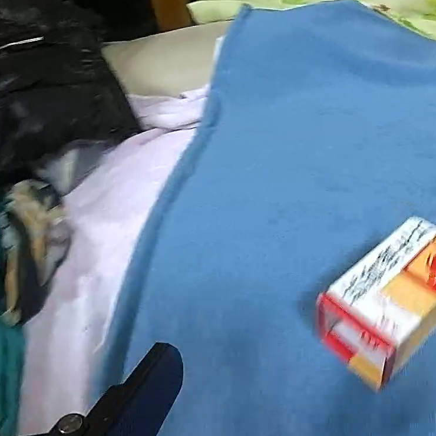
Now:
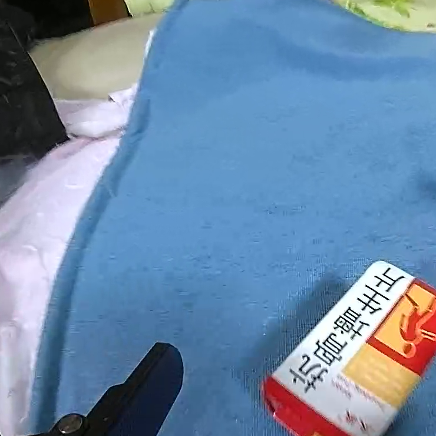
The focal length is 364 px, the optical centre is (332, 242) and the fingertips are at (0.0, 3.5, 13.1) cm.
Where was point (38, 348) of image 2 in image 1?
[117, 294]
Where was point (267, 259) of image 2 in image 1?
[324, 223]
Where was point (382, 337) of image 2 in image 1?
[413, 268]
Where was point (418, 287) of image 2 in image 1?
out of view
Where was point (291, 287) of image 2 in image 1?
[344, 243]
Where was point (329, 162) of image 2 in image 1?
[378, 153]
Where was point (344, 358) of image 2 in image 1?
[383, 280]
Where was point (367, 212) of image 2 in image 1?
[410, 192]
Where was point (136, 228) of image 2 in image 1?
[213, 201]
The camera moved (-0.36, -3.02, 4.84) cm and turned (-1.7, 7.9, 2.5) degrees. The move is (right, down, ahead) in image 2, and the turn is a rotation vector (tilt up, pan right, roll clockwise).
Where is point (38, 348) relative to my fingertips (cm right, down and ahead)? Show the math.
In image 1: (117, 294)
Lens distortion: too large to triangulate
Depth ~ 16.7 cm
Right of the camera ~ -18.7 cm
Down from the camera ~ 6.7 cm
From the fingertips = (right, down, depth) - fingertips = (-18.7, 6.7, 16.7) - (0.0, 3.5, 13.1) = (-18.7, 3.2, 3.6) cm
Would closing now pinch that exact spot? no
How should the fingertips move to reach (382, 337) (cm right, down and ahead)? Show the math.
In image 1: (413, 268)
Lens distortion: small
Corrected for the turn = (413, 268) rotated by (1.7, -7.9, -2.5) degrees = (362, 254)
Shift in y = 254 - 337 = -83 px
Pixels from centre = 254 - 242 = 12 px
Depth = (focal length * move down - pixels from centre * move ahead) / shift = (364 * (-3.02) - 12 * 4.84) / (-83) = (-1099.28 - 58.08) / (-83) = -1157.36 / (-83) = 13.9 cm
Right of the camera ~ 2.0 cm
Down from the camera ~ 3.8 cm
From the fingertips = (right, down, depth) - fingertips = (2.0, 3.8, 13.9) - (0.0, 3.5, 13.1) = (2.0, 0.3, 0.8) cm
Would closing now pinch that exact spot? maybe
